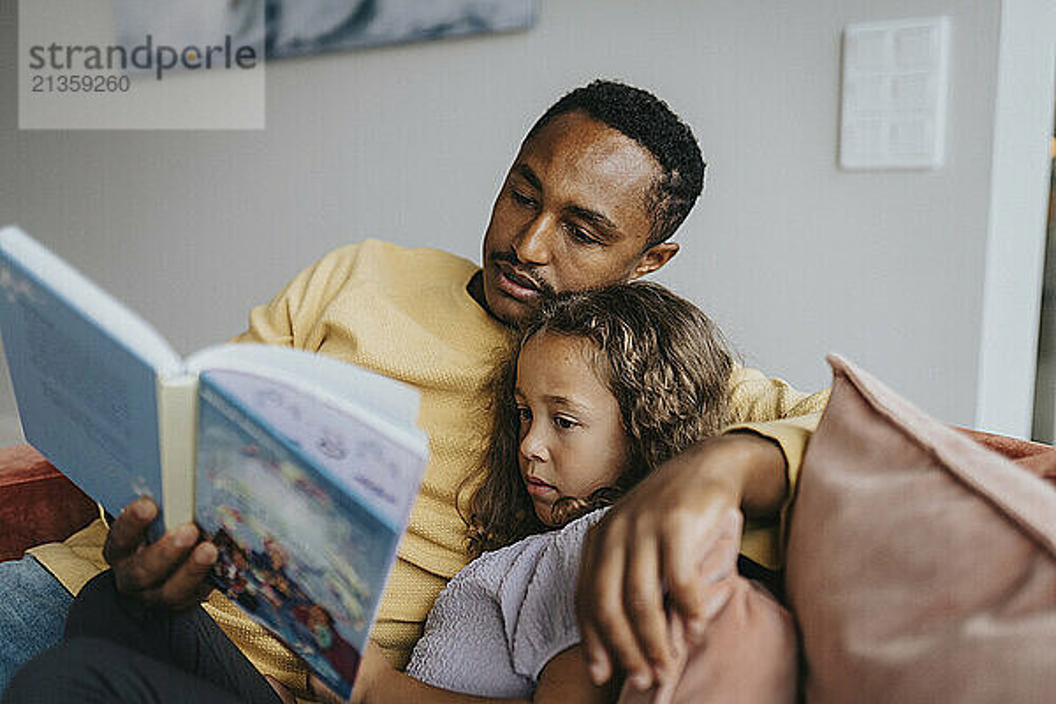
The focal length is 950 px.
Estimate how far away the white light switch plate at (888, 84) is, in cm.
159.3
